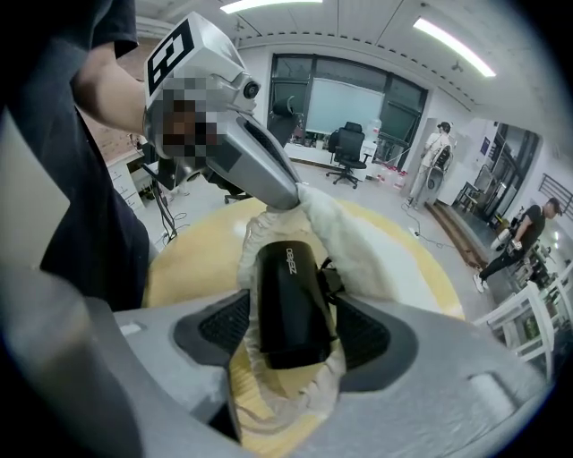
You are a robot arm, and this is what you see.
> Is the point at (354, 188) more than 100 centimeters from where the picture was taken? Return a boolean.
True
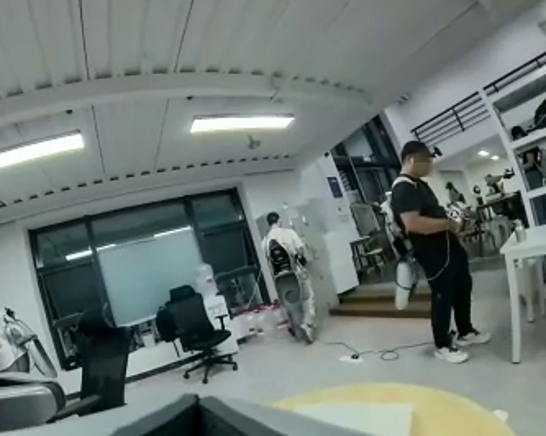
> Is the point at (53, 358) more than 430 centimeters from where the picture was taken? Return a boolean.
False
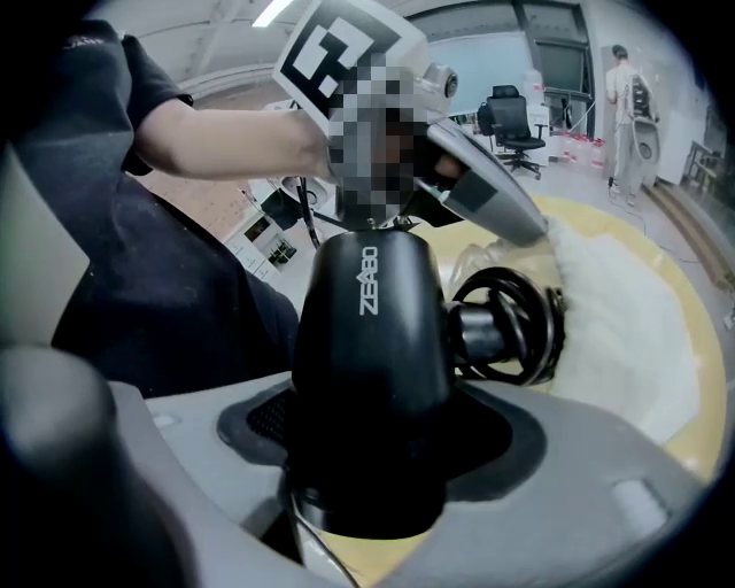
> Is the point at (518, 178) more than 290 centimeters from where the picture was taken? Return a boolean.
False
